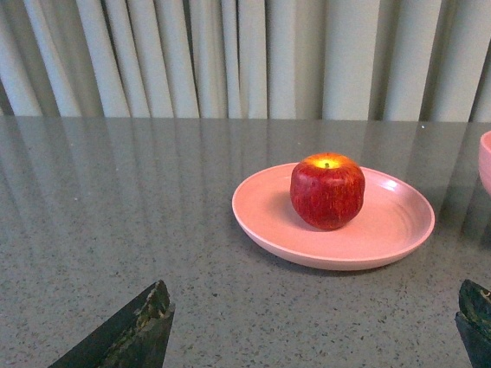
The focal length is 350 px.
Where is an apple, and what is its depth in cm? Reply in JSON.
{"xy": [327, 181], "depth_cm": 30.1}
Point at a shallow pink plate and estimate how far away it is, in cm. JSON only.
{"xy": [393, 224], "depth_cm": 34.8}
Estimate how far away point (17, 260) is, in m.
0.302
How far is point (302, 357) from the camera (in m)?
0.217
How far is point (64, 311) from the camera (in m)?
0.248
